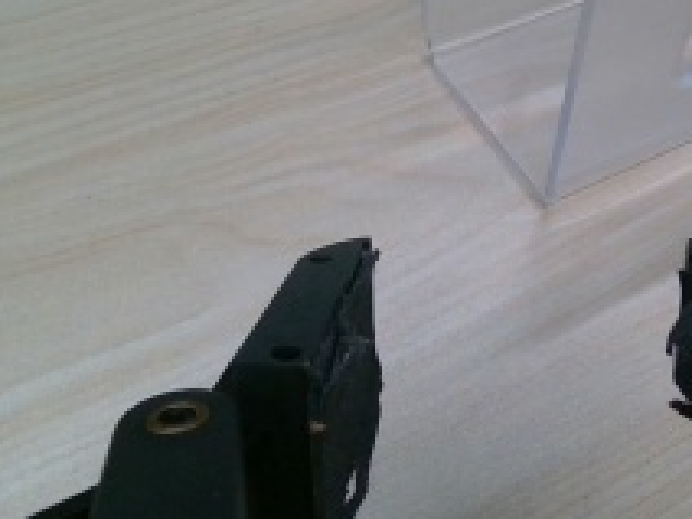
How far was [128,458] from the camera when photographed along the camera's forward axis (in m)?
0.066

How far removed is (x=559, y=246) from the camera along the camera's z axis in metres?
0.182

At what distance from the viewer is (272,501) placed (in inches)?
2.99

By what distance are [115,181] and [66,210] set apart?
0.015 metres

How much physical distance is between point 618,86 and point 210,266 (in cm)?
11.1

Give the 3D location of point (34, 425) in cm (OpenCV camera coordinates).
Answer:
(-6.8, 3.7, 17.1)

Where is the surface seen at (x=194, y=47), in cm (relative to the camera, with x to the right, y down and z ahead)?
(-4.7, -6.8, 23.9)

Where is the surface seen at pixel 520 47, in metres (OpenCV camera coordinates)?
(0.056, -0.068, 0.222)

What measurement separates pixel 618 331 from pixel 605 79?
0.200 ft

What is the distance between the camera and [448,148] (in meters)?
0.205

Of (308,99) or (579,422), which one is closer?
(579,422)

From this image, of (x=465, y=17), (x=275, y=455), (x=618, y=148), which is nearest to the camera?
(x=275, y=455)

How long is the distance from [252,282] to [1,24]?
138 mm

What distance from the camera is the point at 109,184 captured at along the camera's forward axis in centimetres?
20.9

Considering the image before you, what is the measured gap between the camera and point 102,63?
23.8 centimetres

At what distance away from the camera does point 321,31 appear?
0.783 feet

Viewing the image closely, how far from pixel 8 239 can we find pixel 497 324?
0.423 ft

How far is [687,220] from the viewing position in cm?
18.2

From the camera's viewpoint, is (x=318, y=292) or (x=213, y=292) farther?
(x=213, y=292)

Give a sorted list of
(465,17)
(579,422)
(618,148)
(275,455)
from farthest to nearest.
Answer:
(465,17) → (618,148) → (579,422) → (275,455)

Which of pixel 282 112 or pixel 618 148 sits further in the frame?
pixel 282 112

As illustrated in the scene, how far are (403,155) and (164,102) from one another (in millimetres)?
75

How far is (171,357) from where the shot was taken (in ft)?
0.581
